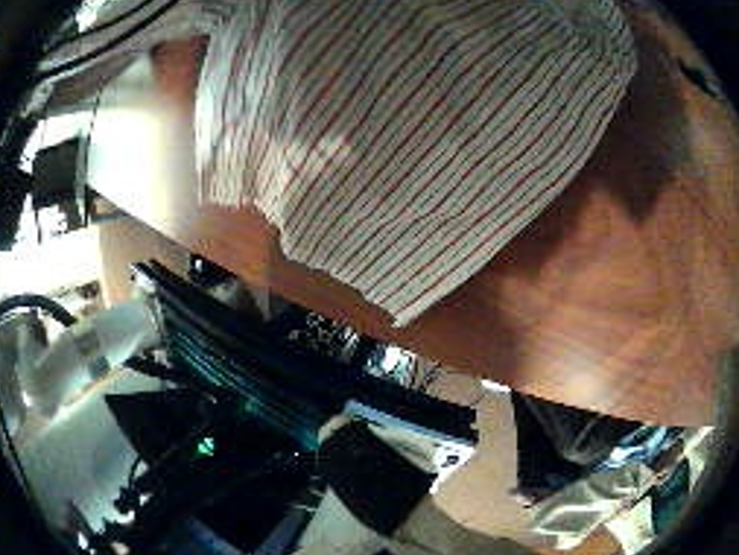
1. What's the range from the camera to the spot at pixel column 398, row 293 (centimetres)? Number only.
7.8
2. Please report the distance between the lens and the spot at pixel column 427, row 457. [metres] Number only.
0.170
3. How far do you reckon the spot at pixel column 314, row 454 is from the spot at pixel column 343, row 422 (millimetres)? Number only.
128
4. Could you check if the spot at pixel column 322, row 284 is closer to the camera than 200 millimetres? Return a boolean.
true
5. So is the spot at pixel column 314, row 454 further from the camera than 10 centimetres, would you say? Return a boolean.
true
